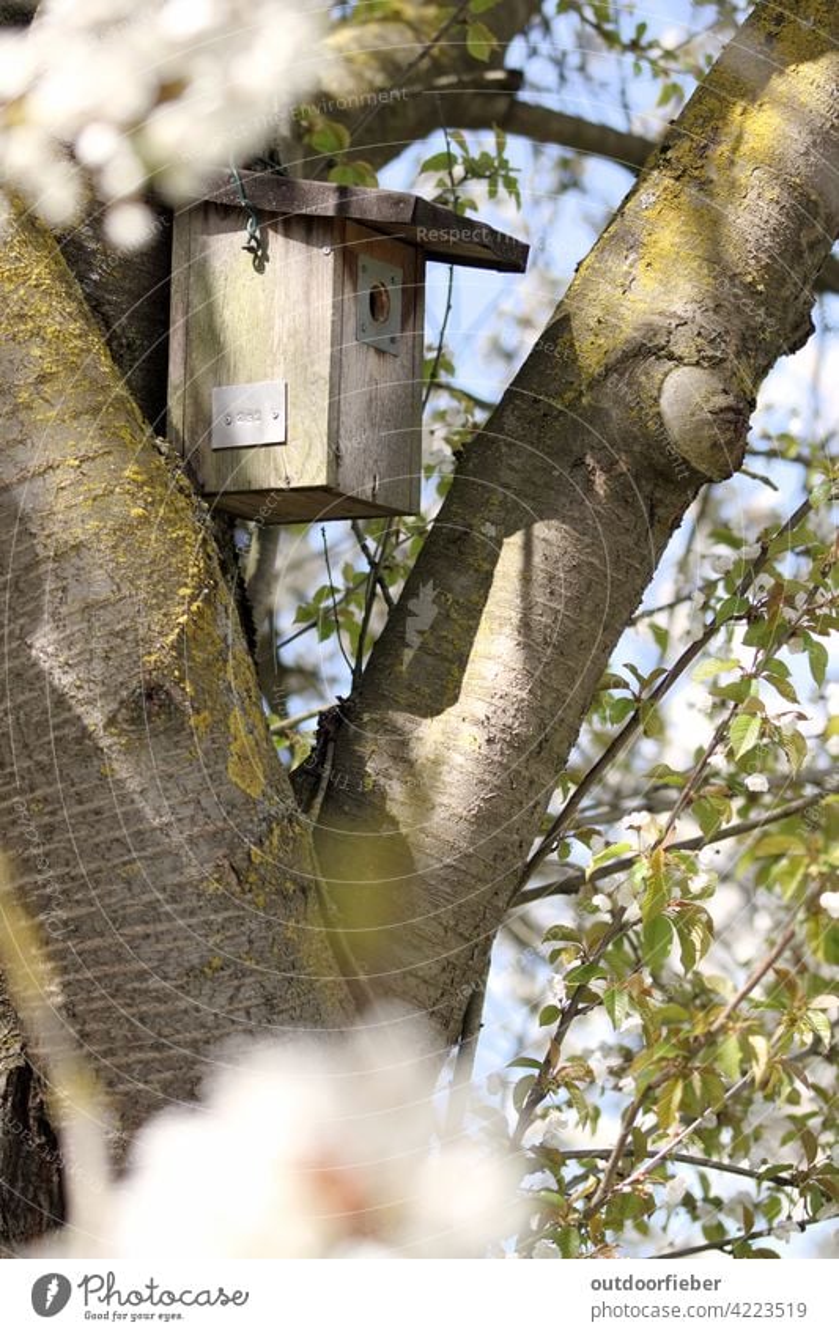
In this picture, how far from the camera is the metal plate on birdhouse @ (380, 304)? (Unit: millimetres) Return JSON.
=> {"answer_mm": 1845}
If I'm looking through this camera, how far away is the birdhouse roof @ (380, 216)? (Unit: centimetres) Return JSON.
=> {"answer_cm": 175.5}
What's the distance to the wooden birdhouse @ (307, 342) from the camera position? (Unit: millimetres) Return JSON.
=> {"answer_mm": 1792}
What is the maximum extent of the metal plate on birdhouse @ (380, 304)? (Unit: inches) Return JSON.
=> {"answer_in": 3.0}
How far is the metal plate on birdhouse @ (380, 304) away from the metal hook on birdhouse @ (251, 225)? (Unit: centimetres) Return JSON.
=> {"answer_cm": 12.4}
